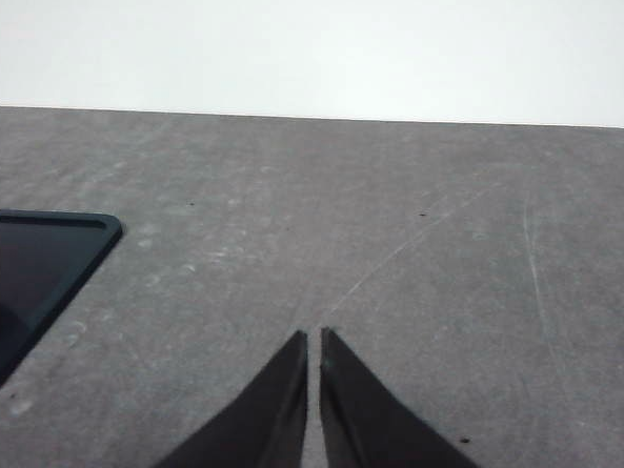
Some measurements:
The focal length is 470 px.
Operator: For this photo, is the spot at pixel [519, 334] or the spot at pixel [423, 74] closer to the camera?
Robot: the spot at pixel [519, 334]
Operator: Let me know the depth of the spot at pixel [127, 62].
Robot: 69.1 cm
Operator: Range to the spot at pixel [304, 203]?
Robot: 47.7 cm
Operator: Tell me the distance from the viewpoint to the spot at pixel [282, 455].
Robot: 8.1 cm
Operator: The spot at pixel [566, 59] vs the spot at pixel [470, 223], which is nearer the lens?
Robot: the spot at pixel [470, 223]
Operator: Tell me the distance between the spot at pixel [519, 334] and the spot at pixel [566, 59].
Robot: 48.6 cm
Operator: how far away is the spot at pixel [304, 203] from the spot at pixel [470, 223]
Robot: 16.1 cm
